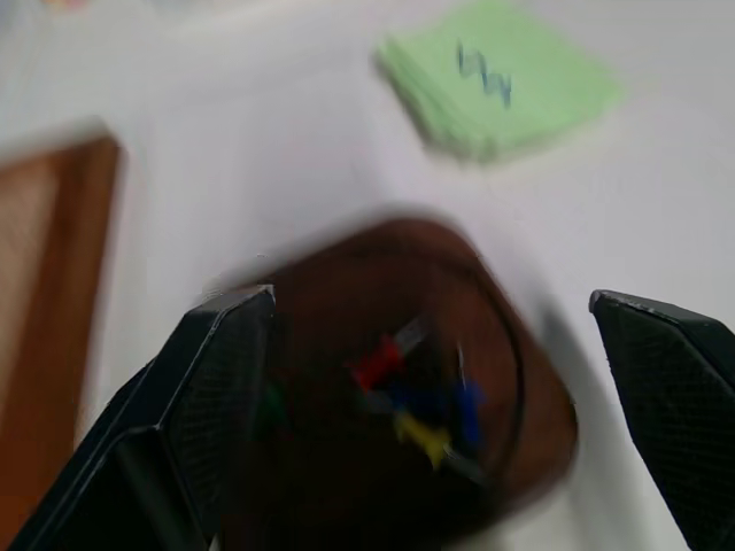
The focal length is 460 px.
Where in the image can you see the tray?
(505,343)

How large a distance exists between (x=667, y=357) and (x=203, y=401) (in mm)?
74

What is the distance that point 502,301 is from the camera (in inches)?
4.91

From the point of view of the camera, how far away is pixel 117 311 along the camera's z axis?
160 mm

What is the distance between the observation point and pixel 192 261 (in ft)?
0.549

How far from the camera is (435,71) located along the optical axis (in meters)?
0.182

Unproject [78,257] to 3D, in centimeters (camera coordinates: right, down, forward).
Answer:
(-10.5, -0.6, 16.6)

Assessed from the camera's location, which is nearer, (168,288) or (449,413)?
(449,413)

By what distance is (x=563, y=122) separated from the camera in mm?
162

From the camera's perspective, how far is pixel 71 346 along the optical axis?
0.147 metres

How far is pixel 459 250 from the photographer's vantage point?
137mm

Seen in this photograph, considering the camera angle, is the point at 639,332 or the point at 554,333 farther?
the point at 554,333

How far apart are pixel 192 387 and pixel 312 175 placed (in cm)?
13.0

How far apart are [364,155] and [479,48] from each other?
6.6 centimetres

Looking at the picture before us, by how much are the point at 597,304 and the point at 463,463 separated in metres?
0.048

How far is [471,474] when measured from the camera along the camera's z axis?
4.08 inches

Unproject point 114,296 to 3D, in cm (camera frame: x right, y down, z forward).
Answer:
(-9.0, 0.8, 16.3)
